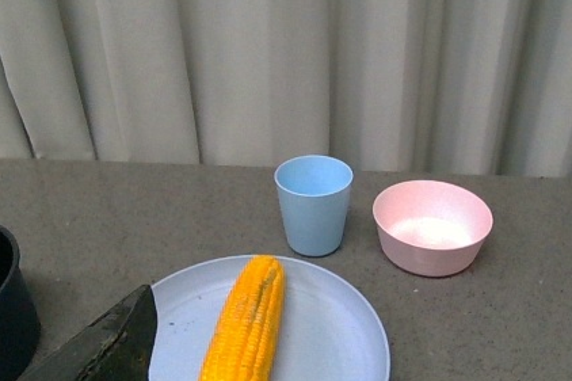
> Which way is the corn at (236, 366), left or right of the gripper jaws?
left
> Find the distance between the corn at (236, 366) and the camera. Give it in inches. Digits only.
14.6
